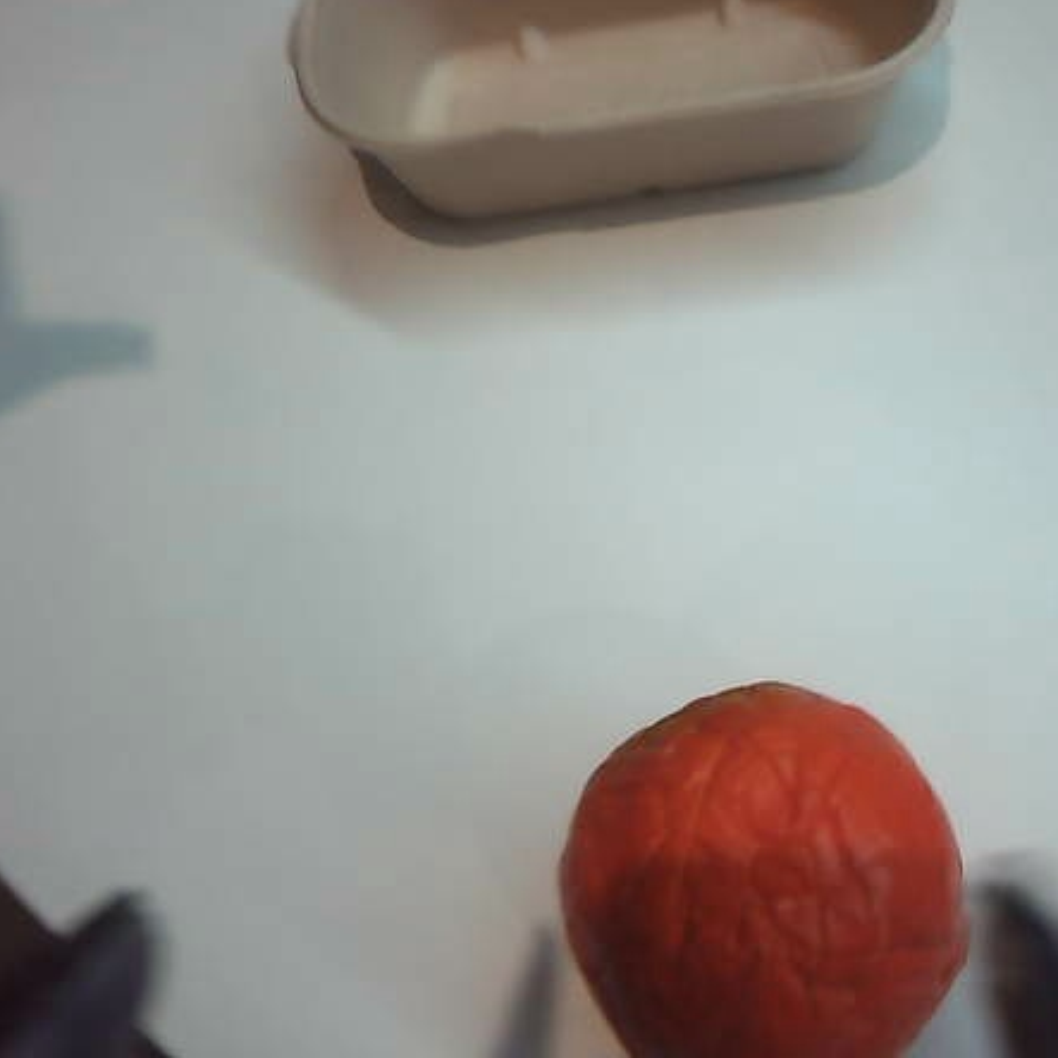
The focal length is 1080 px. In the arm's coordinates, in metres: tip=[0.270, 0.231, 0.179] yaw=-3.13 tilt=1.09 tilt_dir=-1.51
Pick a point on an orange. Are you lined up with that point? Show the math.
Orange: pixel (765, 868)
Where the gripper would land if lowered straight down: (679, 1009)
Error right in the picture: about 0.014 m
Error up in the picture: about 0.020 m
Picture right, in the arm's axes = (cos(yaw), sin(yaw)) = (cos(-3.13), sin(-3.13)) = (-1.000, -0.012)
Picture up, in the arm's axes = (-sin(yaw), cos(yaw)) = (0.012, -1.000)
Move = error right * picture right + error up * picture up = 0.014 * (-1.000, -0.012) + 0.020 * (0.012, -1.000) = (-0.014, -0.020) m
Target = tip + move = (0.270, 0.231) + (-0.014, -0.020) = (0.256, 0.211) m
Distance to move = sqrt((-0.014)^2 + (-0.020)^2) = 0.024 m
Lined up (within 0.02 m)? 0.024 >= 0.02, so no
